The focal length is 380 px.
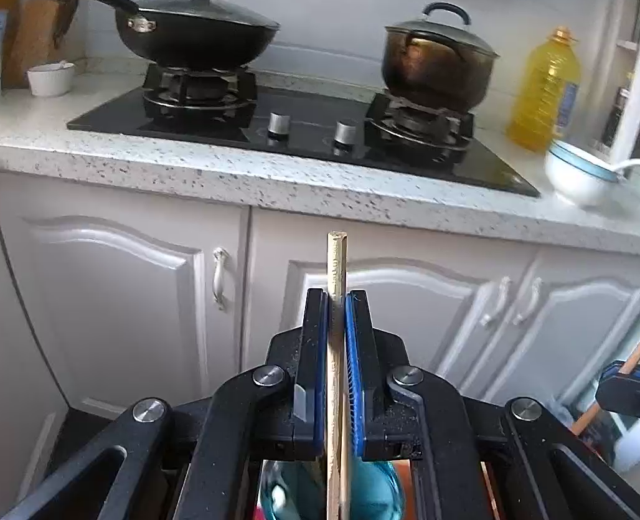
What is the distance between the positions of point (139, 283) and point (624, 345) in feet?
3.584

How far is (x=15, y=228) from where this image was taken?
1.586 feet

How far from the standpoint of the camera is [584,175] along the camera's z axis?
493mm

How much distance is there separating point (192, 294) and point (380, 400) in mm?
521

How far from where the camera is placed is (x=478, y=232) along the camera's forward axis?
1.597 ft

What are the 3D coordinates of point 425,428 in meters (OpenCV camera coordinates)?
(0.020, 0.033, 0.068)

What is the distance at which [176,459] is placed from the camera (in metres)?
0.069

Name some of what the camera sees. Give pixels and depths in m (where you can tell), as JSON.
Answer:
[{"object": "pale chopstick", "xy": [337, 265], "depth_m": 0.131}, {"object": "blue glass cup", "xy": [373, 505]}]

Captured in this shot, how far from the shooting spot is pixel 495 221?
478 mm

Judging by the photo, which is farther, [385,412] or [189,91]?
[189,91]

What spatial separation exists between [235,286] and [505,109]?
88.4 cm

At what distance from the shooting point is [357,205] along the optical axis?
1.496 ft

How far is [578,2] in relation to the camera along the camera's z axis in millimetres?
740

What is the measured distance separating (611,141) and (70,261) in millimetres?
1349

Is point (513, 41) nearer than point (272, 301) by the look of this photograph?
No

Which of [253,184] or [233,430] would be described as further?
[253,184]

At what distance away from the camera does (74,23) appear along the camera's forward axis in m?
0.675

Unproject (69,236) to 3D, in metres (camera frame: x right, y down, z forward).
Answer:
(-0.380, -0.024, 0.494)
